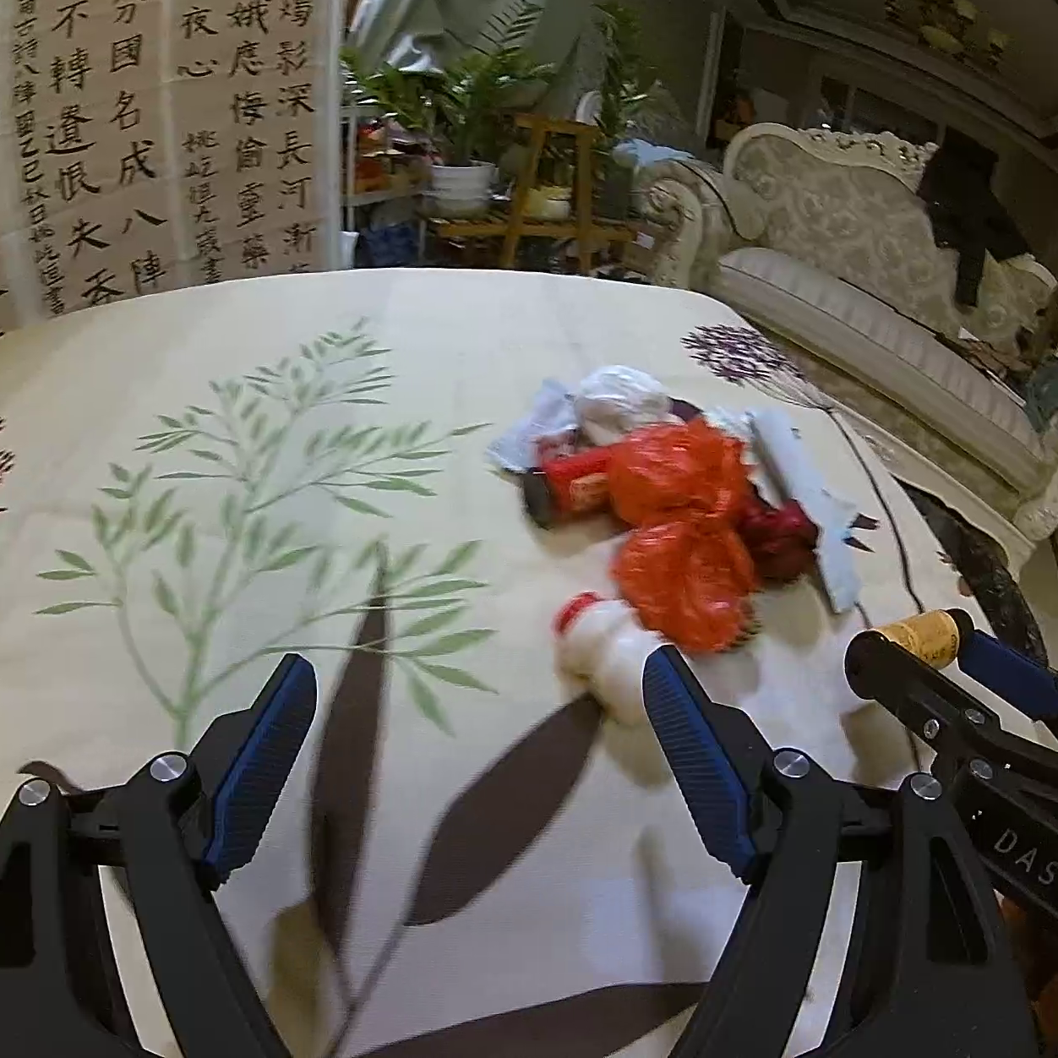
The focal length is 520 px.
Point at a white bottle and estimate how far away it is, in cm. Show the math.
Location: (605, 647)
Opposite edges: (588, 681), (640, 626)
Span in the image = sqrt((640 - 588)^2 + (681 - 626)^2) = 76 px
Real span: about 2.2 cm
Distance = focal length * real span / span in the image = 520 * 2.2 / 76 = 15.1 cm
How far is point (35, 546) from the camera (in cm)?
16.9
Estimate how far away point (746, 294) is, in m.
1.288
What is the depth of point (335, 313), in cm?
33.4
